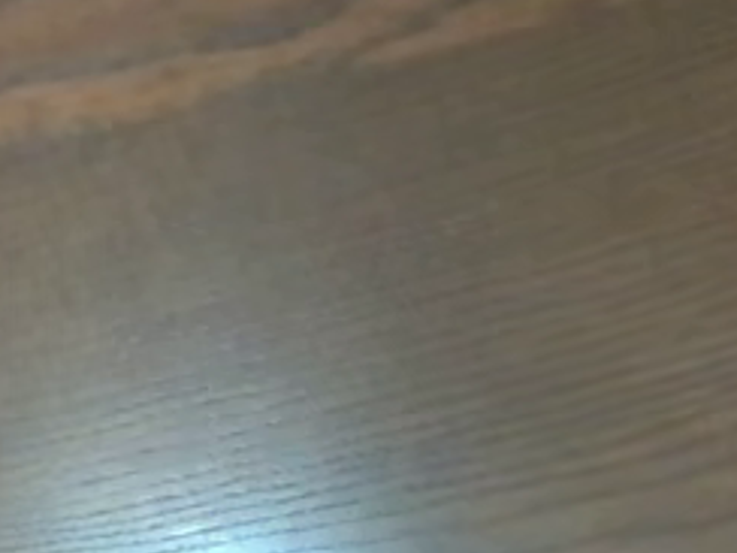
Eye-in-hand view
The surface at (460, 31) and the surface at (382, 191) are 5.3 centimetres apart.
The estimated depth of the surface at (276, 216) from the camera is 31.2 centimetres.
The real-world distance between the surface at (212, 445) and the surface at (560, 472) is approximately 11.3 centimetres.
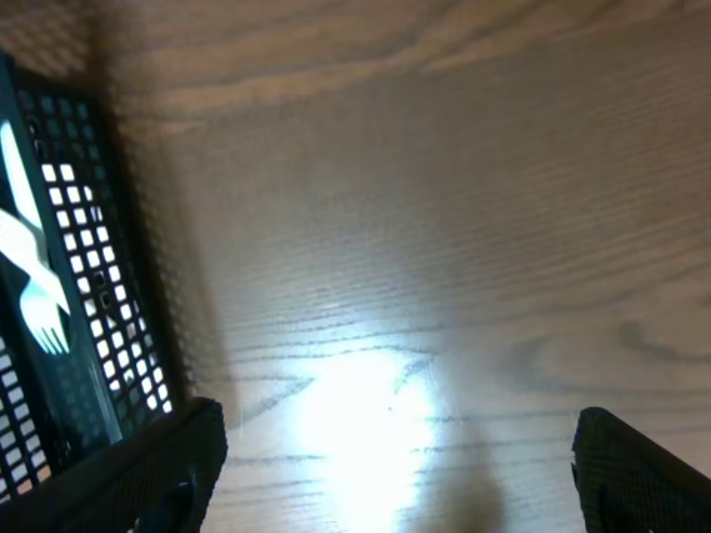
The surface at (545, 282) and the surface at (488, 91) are 12.5 centimetres apart.
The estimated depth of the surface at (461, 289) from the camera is 31.0 centimetres.
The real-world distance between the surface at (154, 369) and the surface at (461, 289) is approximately 20.9 centimetres.
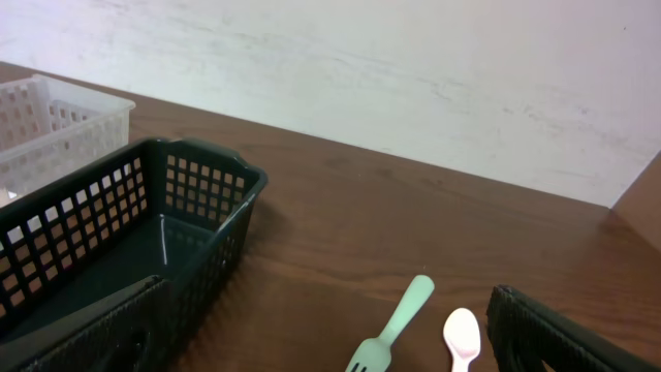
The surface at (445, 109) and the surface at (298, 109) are 25.4 centimetres apart.
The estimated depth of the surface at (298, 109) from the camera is 59.5 centimetres.
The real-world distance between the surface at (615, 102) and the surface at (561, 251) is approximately 28.3 centimetres.
